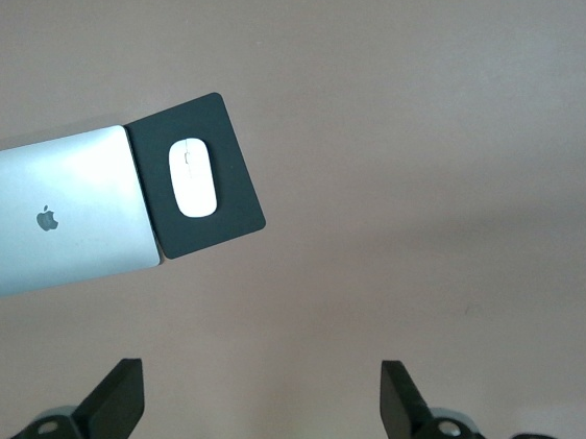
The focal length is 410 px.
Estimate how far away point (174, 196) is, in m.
0.594
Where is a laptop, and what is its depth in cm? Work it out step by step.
Pixel: (50, 213)
Edges: (33, 144), (63, 283)
Apparent span = √((63 - 33)² + (283 - 144)²) = 142 px
Real span ≈ 20.9 cm
Distance = focal length × real span / apparent span = 410 × 20.9 / 142 = 60.3 cm
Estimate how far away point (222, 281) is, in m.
0.623
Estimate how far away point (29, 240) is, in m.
0.600
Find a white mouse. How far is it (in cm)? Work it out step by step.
Pixel: (187, 156)
Edges: (185, 140), (198, 217)
Apparent span = √((198 - 185)² + (217 - 140)²) = 78 px
Real span ≈ 11.1 cm
Distance = focal length × real span / apparent span = 410 × 11.1 / 78 = 58.3 cm
